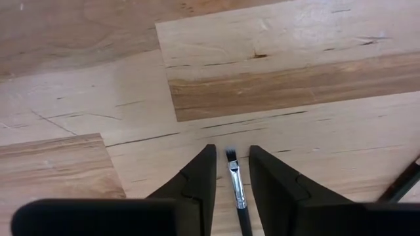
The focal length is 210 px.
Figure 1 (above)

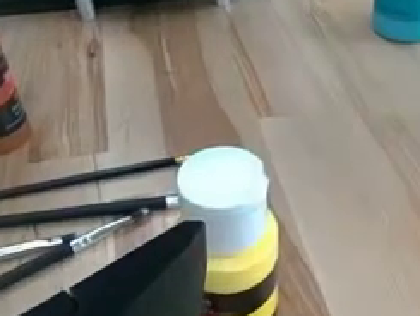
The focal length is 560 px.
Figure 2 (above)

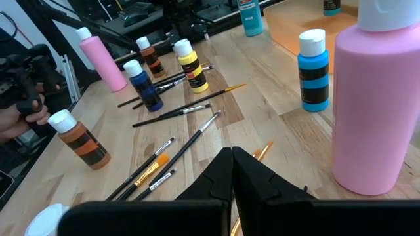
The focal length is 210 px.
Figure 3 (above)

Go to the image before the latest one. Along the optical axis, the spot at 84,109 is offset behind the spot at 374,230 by 9.4 cm.
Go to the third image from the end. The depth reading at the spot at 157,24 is 7.6 cm.
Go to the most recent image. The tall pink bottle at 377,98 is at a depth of 12.7 cm.
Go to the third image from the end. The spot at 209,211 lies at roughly 7.9 cm from the camera.
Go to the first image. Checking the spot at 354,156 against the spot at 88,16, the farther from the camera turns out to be the spot at 354,156.
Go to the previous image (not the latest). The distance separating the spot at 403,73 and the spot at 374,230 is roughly 14.9 cm.
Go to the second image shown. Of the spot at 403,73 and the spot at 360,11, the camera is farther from the spot at 360,11.
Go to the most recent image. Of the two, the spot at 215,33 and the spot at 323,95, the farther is the spot at 215,33.
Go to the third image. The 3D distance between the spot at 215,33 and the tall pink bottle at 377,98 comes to 62.1 cm.
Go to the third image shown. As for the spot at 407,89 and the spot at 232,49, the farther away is the spot at 232,49.
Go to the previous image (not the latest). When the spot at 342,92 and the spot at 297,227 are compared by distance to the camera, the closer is the spot at 297,227.
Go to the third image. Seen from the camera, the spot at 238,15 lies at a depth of 70.8 cm.
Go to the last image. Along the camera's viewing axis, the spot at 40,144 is 45.9 cm out.
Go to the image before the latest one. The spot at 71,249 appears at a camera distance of 28.0 cm.
